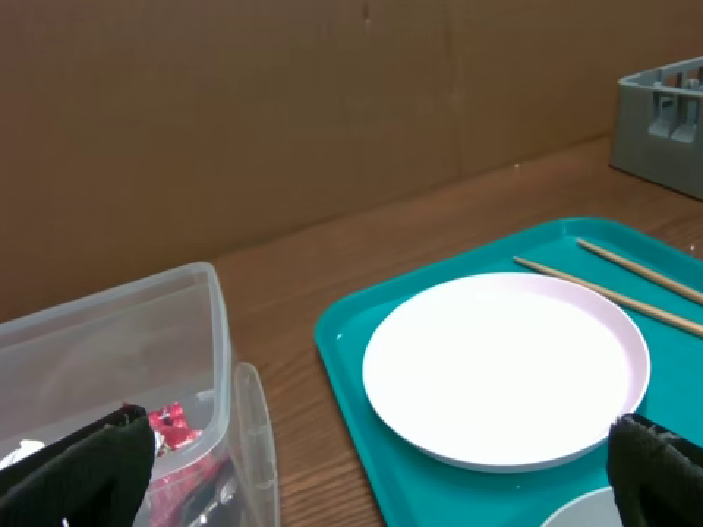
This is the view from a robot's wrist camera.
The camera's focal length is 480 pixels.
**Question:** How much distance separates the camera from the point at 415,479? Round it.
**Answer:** Maybe 27 centimetres.

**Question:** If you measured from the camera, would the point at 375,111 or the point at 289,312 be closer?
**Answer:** The point at 289,312 is closer to the camera.

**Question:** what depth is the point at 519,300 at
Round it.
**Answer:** Roughly 38 centimetres.

